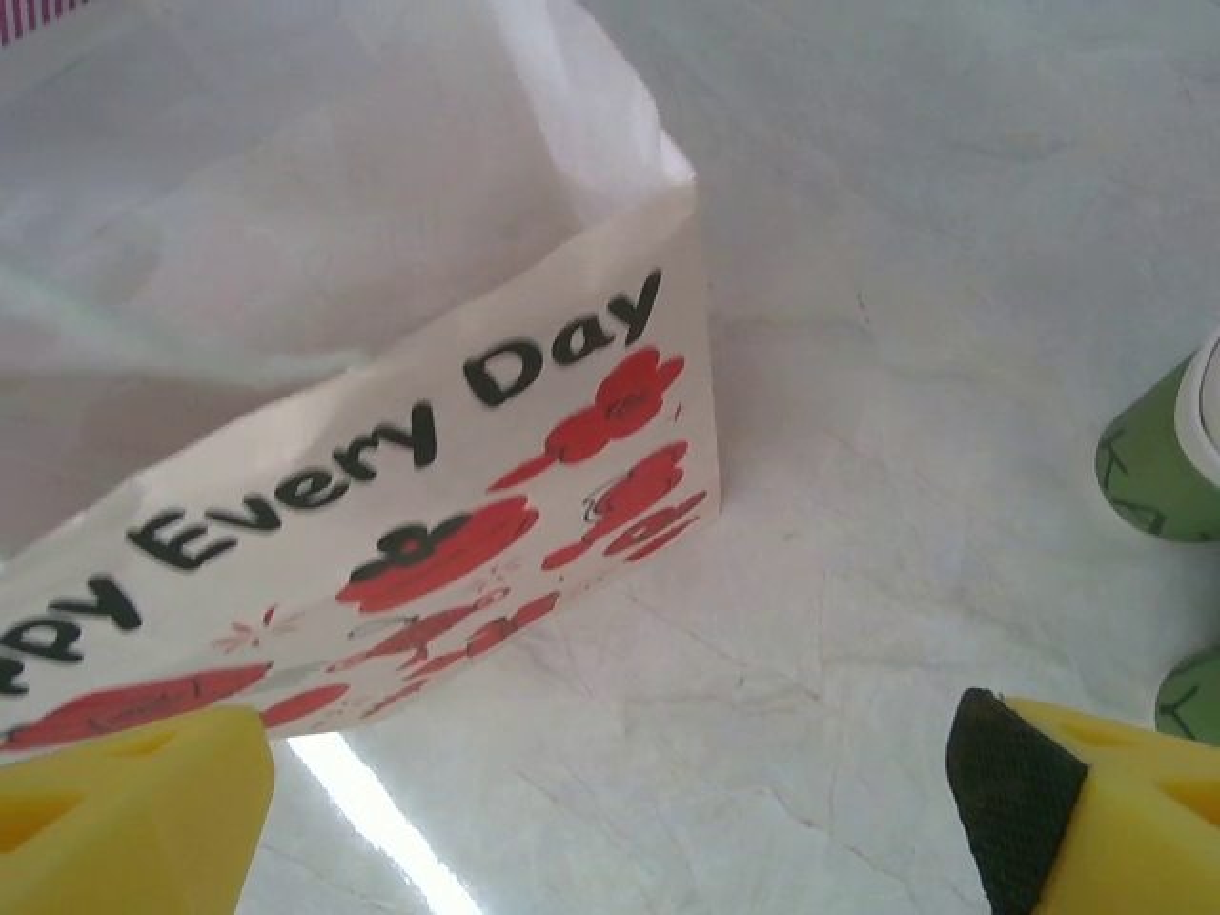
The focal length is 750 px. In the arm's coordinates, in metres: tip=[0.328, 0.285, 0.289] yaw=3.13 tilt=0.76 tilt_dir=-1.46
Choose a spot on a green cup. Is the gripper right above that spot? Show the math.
Green cup: at (1159, 452)
Where the gripper would land: (678, 701)
Offset right in the picture ≈ 0.185 m
Offset up in the picture ≈ 0.089 m
Picture right, in the arm's axes = (cos(yaw), sin(yaw)) = (cos(3.13), sin(3.13)) = (-1.000, 0.012)
Picture up, in the arm's axes = (-sin(yaw), cos(yaw)) = (-0.012, -1.000)
Move = offset right * picture right + offset up * picture up = 0.185 * (-1.000, 0.012) + 0.089 * (-0.012, -1.000) = (-0.186, -0.087) m
Goal = tip + move = (0.328, 0.285) + (-0.186, -0.087) = (0.142, 0.198) m
Length of the move = sqrt((-0.186)^2 + (-0.087)^2) = 0.205 m
Lined up (within 0.02 m)? 0.205 >= 0.02, so no
